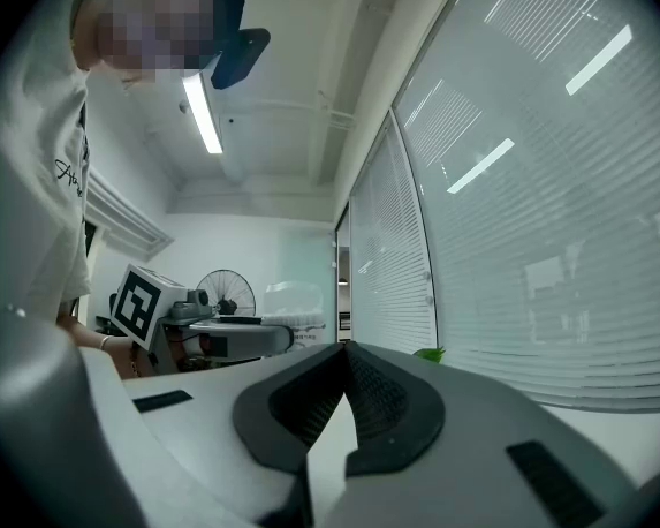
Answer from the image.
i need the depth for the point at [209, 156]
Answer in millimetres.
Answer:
2299 mm
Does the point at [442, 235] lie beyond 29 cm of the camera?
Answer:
yes
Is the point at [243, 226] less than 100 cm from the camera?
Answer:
no
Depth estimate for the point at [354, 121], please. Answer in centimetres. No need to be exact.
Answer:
179 cm
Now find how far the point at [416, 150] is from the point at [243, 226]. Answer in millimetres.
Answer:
2586 mm
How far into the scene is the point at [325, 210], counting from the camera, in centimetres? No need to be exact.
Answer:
289 cm
